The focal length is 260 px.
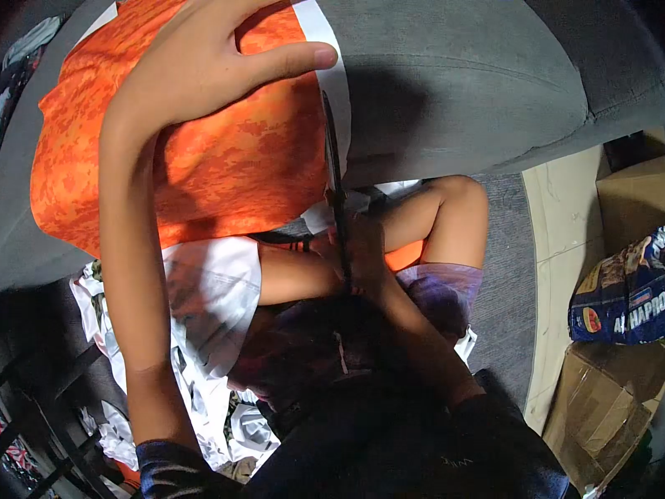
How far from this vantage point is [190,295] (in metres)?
0.347

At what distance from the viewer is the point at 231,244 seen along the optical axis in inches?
14.82

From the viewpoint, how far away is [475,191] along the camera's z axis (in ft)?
1.353

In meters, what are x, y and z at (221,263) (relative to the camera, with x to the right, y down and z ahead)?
(-0.170, 0.021, 0.368)

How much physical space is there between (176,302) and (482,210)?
0.546 metres

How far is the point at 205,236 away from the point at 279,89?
0.982ft

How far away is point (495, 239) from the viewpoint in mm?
541

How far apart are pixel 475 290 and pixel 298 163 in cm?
38.6

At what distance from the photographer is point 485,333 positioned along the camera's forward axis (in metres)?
0.548

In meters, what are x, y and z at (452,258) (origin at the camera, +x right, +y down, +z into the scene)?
(0.209, 0.015, 0.409)

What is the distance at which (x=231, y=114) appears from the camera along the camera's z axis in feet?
0.426

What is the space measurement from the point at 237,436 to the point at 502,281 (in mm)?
733

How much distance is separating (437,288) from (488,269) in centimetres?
24.2

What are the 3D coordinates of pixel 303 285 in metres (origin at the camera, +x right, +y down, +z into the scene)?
(-0.048, 0.060, 0.421)

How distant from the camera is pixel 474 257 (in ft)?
1.341

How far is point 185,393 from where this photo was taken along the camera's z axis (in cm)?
42.5

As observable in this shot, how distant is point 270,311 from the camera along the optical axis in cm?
41.7
